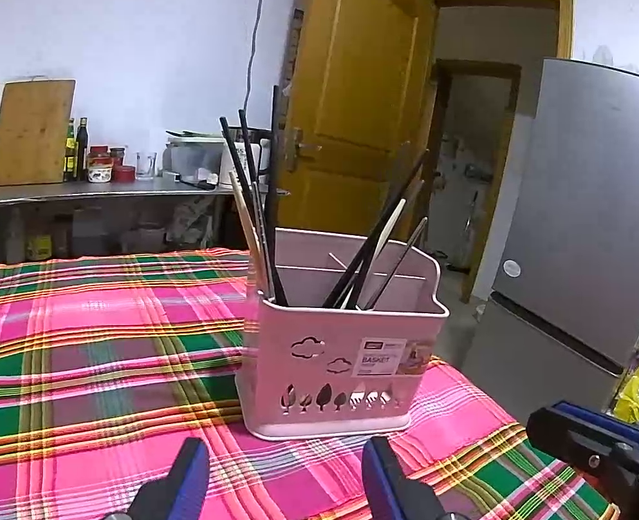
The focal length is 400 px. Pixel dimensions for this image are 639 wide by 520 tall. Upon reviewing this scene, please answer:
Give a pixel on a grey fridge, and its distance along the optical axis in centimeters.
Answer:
[603, 224], 84.9 centimeters

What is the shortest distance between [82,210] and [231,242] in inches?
26.75

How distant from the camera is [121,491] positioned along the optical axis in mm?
192

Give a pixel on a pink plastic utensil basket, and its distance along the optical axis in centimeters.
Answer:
[340,365], 27.5 centimeters

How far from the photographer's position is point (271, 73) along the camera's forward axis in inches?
71.20

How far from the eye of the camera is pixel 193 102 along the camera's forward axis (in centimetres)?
163.1

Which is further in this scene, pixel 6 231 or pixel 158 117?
pixel 158 117

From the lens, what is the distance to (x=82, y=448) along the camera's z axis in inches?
8.51

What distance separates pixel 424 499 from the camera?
0.08 m

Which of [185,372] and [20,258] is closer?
[185,372]

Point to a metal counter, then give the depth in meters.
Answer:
(82, 194), 1.079 meters

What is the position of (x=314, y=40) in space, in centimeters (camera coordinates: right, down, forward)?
(0.0, -93.5, 149.6)

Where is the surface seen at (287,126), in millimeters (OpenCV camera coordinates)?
(-121, -556, 1577)

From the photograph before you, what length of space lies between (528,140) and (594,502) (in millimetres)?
2867

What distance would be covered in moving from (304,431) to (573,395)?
0.97 meters

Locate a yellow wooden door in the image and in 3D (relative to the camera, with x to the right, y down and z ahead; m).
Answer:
[354, 95], at (0.168, -0.759, 1.709)

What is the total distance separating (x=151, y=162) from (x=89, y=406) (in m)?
1.43

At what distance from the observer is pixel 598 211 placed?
33.90 inches

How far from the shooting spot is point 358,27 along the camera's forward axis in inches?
62.66

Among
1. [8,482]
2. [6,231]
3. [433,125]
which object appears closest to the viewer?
[8,482]

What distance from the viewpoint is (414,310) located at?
0.33 m
